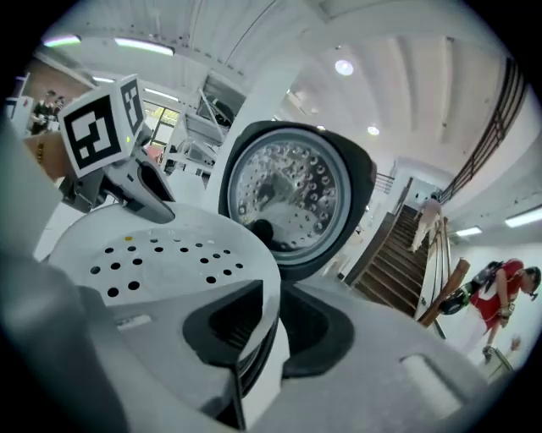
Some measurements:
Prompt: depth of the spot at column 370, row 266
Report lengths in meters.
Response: The spot at column 370, row 266 sits about 1.972 meters away.

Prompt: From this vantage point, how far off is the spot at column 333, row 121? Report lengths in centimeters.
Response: It's roughly 507.0 centimeters from the lens.

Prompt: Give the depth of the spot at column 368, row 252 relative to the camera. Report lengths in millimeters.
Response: It's roughly 1646 millimeters from the lens.

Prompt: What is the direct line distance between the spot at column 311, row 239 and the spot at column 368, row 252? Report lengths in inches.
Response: About 82.5 inches.

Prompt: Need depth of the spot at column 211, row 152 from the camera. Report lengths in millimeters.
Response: Estimated at 1327 millimeters.

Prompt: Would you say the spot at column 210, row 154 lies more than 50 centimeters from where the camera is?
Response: yes

